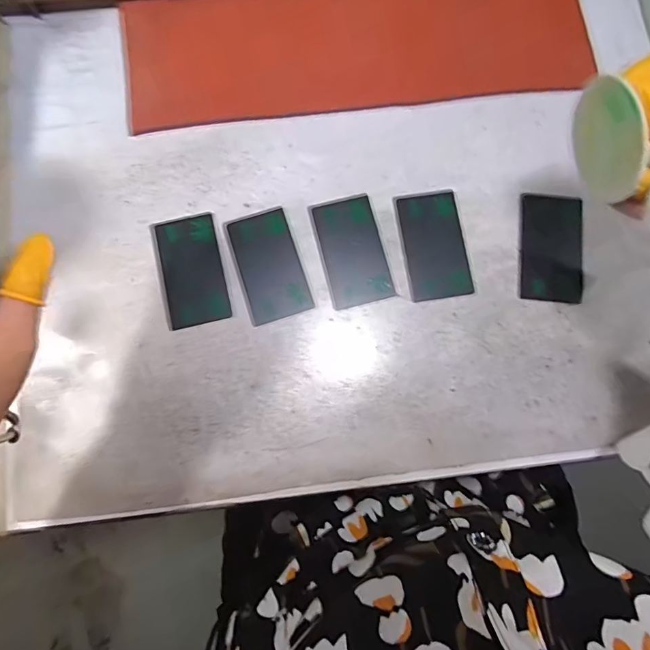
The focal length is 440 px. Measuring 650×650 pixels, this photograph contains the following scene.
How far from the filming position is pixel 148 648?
1.037m

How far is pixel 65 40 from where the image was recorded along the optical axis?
0.367 metres

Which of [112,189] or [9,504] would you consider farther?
[112,189]

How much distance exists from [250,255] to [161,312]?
0.080 meters

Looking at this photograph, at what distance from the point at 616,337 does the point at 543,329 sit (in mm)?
55

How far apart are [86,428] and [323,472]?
174 mm

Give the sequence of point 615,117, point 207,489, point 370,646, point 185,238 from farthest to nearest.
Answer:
point 185,238
point 207,489
point 615,117
point 370,646

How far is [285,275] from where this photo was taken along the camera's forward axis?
33.9 centimetres

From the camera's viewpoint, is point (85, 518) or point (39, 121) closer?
point (85, 518)

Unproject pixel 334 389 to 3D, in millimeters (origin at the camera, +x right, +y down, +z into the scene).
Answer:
(7, 47, 324)

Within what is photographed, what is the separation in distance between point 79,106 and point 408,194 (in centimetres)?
28.0

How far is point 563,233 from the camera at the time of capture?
1.135 ft

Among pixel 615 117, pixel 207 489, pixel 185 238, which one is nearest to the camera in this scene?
pixel 615 117

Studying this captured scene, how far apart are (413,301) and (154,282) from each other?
19.8 cm

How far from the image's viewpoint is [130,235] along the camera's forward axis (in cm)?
33.9

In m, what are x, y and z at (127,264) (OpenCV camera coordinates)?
(-0.152, -0.047, 0.335)

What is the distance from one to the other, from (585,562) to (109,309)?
1.078 feet

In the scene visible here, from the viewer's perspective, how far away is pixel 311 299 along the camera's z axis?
0.336m

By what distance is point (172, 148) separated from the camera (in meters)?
0.354

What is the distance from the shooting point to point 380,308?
33.5 cm

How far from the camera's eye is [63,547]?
3.288 ft

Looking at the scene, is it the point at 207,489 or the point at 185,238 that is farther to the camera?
the point at 185,238

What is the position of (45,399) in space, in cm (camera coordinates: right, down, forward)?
(-20.3, 5.4, 31.8)
